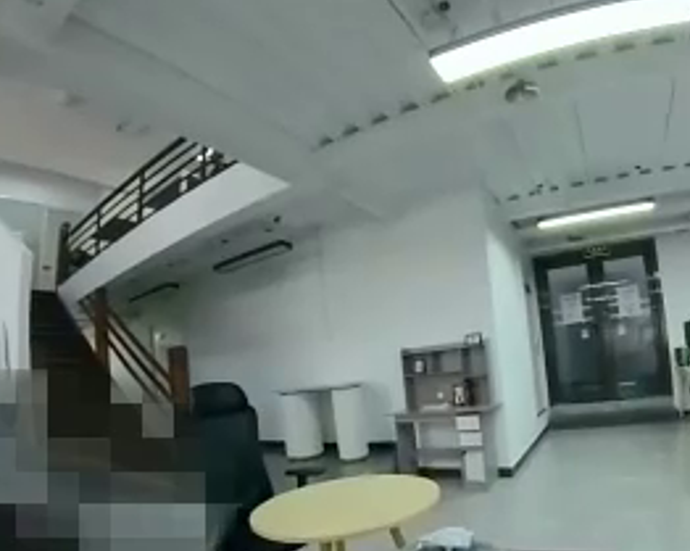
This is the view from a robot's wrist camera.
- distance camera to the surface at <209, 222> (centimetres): 386.3
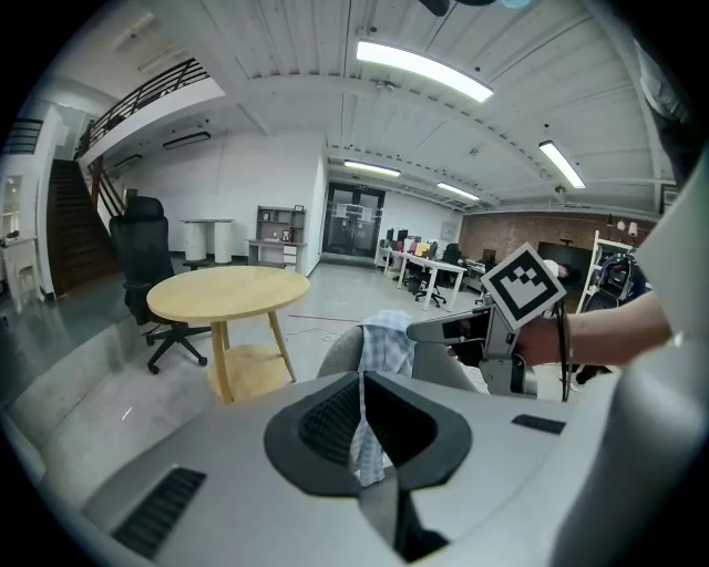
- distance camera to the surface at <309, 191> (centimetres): 261.6
